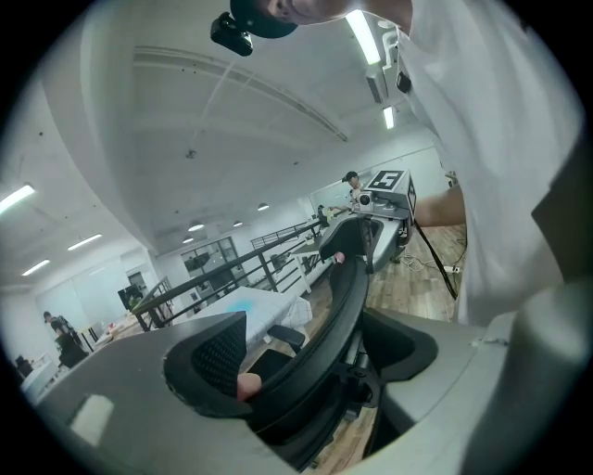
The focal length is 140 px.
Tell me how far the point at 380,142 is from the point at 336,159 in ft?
5.037

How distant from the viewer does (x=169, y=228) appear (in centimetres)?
439.8

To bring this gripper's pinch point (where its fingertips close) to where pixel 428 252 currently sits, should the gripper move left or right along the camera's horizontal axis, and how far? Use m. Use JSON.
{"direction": "right", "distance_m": 2.082}

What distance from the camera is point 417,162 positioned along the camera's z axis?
3101 mm

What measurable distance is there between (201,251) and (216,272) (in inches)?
219.63

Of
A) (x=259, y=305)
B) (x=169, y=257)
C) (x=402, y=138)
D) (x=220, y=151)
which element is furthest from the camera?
(x=169, y=257)

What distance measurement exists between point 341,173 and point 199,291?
28.305 ft

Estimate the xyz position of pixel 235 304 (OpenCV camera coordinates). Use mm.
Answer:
(-483, 507, 966)

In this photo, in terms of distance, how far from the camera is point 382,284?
161.7 centimetres

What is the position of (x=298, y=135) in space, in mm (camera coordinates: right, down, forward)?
(3, -2737, 3232)

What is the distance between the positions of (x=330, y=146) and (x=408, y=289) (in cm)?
486.5

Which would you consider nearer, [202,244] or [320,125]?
[320,125]

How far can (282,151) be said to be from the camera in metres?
3.744

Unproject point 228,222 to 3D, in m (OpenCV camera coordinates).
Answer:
(-3.149, -0.746, 5.866)

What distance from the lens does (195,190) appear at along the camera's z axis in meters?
3.566

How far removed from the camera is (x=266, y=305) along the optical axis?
31.87 inches

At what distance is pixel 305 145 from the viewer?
3.810 m

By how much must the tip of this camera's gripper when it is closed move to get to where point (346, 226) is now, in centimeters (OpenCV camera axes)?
(7.4, -7.4, 12.5)

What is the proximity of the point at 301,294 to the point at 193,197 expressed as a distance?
438.6 centimetres

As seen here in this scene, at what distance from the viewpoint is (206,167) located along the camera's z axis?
291.7 centimetres

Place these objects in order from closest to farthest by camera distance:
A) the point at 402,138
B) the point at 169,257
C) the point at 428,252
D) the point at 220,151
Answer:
1. the point at 428,252
2. the point at 220,151
3. the point at 402,138
4. the point at 169,257

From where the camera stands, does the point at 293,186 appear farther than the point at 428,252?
Yes

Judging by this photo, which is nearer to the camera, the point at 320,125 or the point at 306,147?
the point at 320,125

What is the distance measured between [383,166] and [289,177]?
3533 millimetres

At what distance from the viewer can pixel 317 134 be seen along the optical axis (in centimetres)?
342.0

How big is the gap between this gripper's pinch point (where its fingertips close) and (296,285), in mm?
2139

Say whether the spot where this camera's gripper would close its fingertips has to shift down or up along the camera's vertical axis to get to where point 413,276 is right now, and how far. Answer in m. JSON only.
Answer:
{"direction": "down", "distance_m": 0.433}
